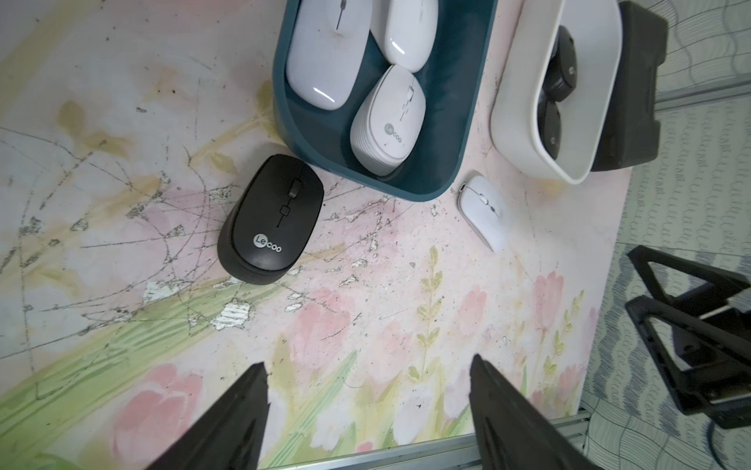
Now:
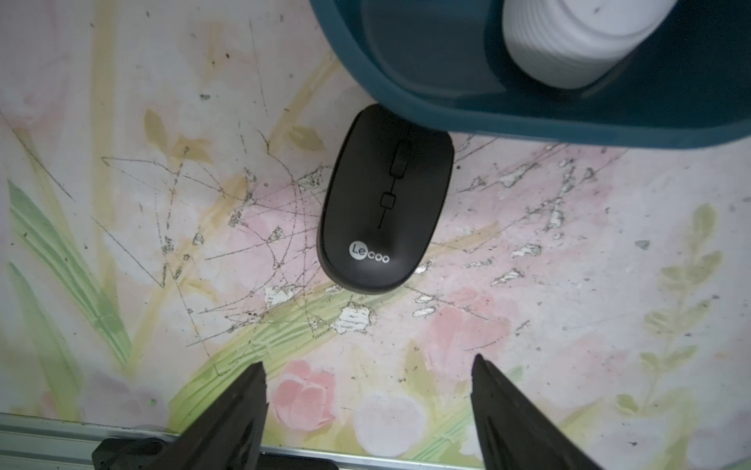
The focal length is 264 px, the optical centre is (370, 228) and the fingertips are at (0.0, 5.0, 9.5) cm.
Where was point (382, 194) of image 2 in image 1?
[281, 205]
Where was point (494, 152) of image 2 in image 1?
[344, 200]
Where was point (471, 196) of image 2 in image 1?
[330, 224]
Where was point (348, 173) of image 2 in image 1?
[259, 189]
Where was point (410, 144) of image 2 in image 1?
[301, 182]
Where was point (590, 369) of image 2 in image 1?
[394, 348]
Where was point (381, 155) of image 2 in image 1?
[283, 183]
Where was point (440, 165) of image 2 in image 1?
[316, 198]
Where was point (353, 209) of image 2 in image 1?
[260, 212]
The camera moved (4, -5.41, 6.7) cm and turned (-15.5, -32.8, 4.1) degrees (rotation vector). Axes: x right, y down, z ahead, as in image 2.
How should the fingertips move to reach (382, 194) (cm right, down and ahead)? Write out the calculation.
Match in image 1: (281, 205)
Lens distortion: small
Corrected for the turn = (281, 205) rotated by (15.5, 32.8, -4.1) degrees = (433, 130)
Parallax in y = 130 - 194 = -64 px
Pixels from centre = 130 - 228 = -98 px
Depth = (focal length × move down - pixels from centre × move ahead) / parallax = (264 × (-5.41) - (-98) × 6.7) / (-64) = (-1428.24 - (-656.6)) / (-64) = -771.64 / (-64) = 12.1 cm
Right of the camera = (x - centre x) × depth / focal length = (382 - 370) × 12.1 / 264 = 0.5 cm
Down from the camera = (y - centre y) × depth / focal length = (194 - 228) × 12.1 / 264 = -1.6 cm
From the fingertips = (right, down, depth) - fingertips = (0.5, -1.6, 12.1) - (0.0, 5.0, 9.5) = (0.5, -6.6, 2.6) cm
Between the fingers? no
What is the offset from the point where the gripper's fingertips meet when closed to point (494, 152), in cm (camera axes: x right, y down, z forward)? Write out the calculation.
Match in image 1: (344, 200)
Lens distortion: small, but non-square pixels can throw off triangulation
Depth by eye ≈ 14.4 cm
Right of the camera ≈ 6.8 cm
Down from the camera ≈ -3.9 cm
From the fingertips = (right, down, depth) - fingertips = (6.8, -3.9, 14.4) - (0.0, 5.0, 9.5) = (6.8, -8.9, 4.9) cm
Between the fingers? no
